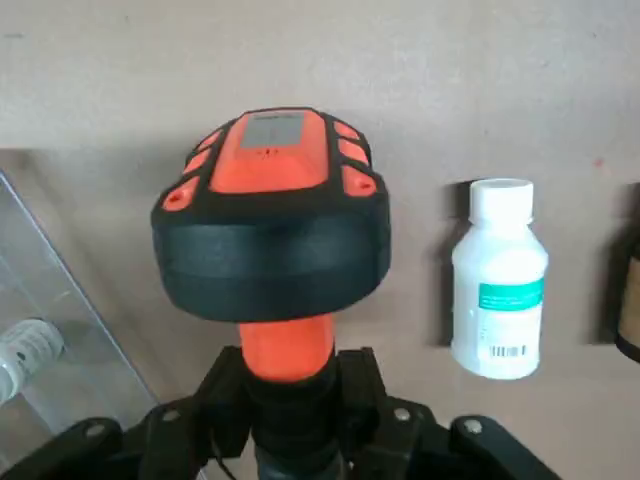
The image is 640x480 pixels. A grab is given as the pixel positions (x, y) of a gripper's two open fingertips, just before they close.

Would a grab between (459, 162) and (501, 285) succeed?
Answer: No

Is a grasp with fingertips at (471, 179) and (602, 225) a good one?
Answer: No

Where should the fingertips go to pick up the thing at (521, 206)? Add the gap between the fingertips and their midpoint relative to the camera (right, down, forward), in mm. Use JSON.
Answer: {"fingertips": [[408, 269], [565, 256]], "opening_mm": 87, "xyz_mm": [90, 10, 212]}

